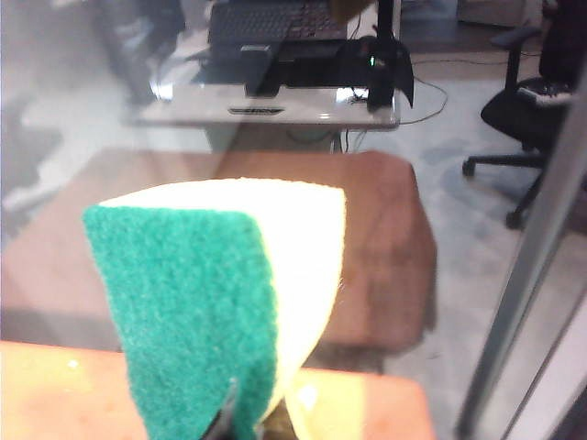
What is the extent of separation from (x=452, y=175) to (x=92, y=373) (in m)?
1.849

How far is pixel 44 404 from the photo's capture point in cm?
52.7

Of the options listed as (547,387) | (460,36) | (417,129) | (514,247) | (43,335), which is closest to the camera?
(547,387)

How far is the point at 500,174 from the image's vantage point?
2015mm

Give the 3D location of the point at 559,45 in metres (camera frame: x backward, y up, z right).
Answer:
(-1.737, 0.722, 1.083)

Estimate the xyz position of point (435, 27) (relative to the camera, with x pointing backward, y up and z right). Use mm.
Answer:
(-3758, 1711, 1222)

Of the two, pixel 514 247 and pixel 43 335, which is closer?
pixel 43 335

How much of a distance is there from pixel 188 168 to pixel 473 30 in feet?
11.733

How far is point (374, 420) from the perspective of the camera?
1.602ft

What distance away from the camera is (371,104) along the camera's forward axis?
1.018m

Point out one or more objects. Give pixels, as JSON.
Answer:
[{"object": "glass", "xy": [303, 110]}, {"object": "sponge", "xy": [230, 293]}]

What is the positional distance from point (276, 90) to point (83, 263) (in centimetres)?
65.0

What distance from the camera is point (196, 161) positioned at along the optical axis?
947mm

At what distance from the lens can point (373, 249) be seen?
27.66 inches

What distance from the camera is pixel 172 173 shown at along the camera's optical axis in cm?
91.7

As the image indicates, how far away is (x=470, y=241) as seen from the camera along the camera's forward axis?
1685 mm

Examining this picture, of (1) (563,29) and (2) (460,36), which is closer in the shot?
(1) (563,29)

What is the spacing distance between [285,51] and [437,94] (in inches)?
75.62
